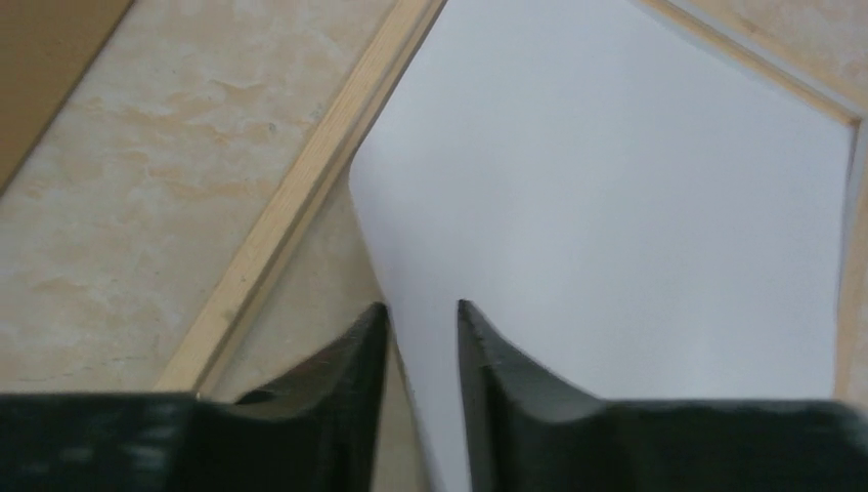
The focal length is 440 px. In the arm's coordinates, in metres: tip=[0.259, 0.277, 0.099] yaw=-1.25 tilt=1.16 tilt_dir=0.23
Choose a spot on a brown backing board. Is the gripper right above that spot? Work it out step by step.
Brown backing board: at (58, 31)
Going straight down, the gripper lands at: (394, 333)
Gap right in the image: about -0.178 m
Gap up in the image: about 0.150 m
Image right, in the arm's axes = (cos(yaw), sin(yaw)) = (cos(-1.25), sin(-1.25)) = (0.315, -0.949)
Image up, in the arm's axes = (-sin(yaw), cos(yaw)) = (0.949, 0.315)
Move = gap right * image right + gap up * image up = -0.178 * (0.315, -0.949) + 0.150 * (0.949, 0.315) = (0.086, 0.216) m
New position = tip + move = (0.259, 0.277) + (0.086, 0.216) = (0.345, 0.493) m
Distance to move = sqrt(0.086^2 + 0.216^2) = 0.232 m
Lined up (within 0.02 m)? 0.232 >= 0.02, so no
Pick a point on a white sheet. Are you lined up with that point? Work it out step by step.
White sheet: at (598, 179)
Going straight down, the gripper lands at: (394, 333)
Gap right in the image: about 0.124 m
Gap up in the image: about 0.096 m
Image right, in the arm's axes = (cos(yaw), sin(yaw)) = (cos(-1.25), sin(-1.25)) = (0.315, -0.949)
Image up, in the arm's axes = (-sin(yaw), cos(yaw)) = (0.949, 0.315)
Move = gap right * image right + gap up * image up = 0.124 * (0.315, -0.949) + 0.096 * (0.949, 0.315) = (0.130, -0.087) m
New position = tip + move = (0.259, 0.277) + (0.130, -0.087) = (0.389, 0.190) m
Distance to move = sqrt(0.130^2 + (-0.087)^2) = 0.156 m
Lined up (within 0.02 m)? 0.156 >= 0.02, so no
